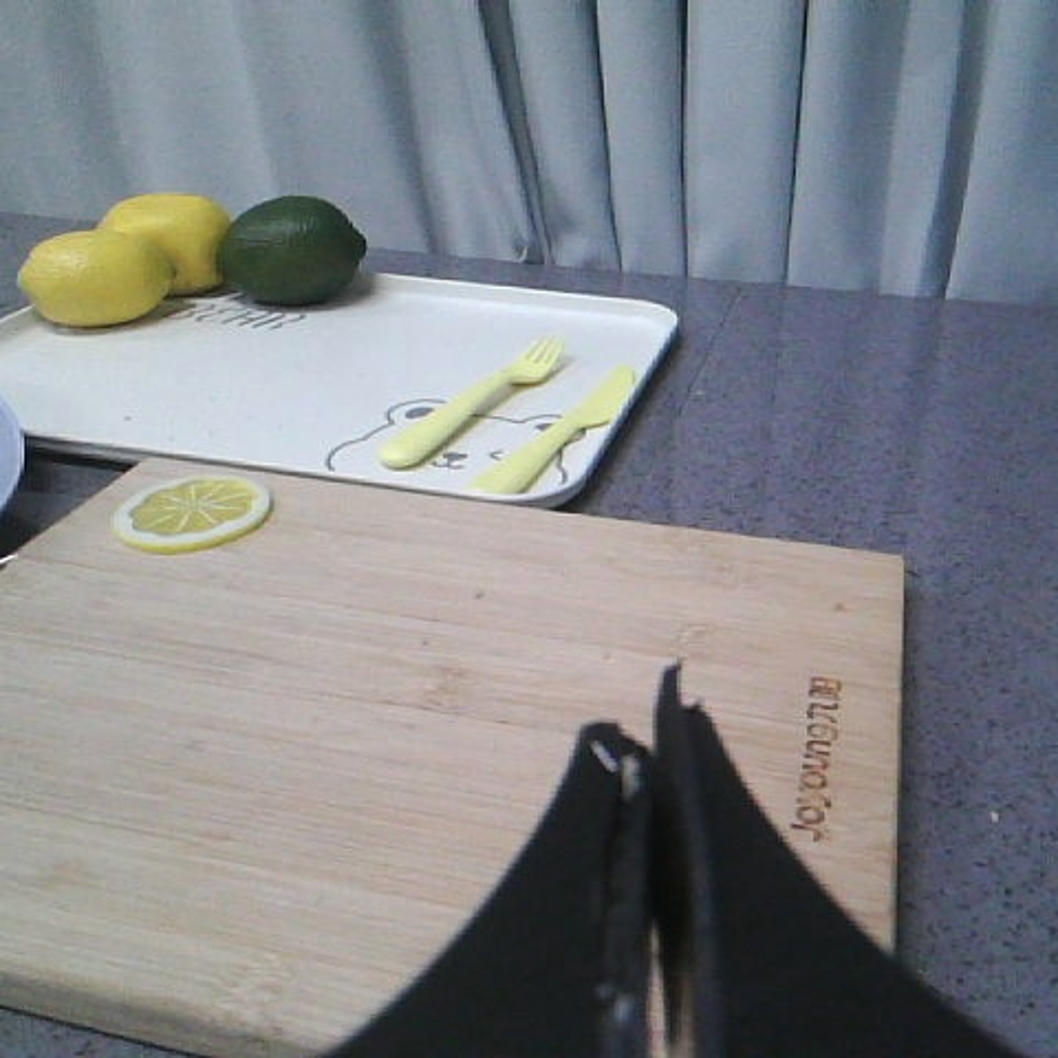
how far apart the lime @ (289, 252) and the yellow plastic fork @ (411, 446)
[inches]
8.6 in
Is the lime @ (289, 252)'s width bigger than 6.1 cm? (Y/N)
Y
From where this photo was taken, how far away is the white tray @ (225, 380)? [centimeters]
59.1 cm
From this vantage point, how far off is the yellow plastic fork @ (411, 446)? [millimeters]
515 mm
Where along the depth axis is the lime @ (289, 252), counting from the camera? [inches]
26.0 in
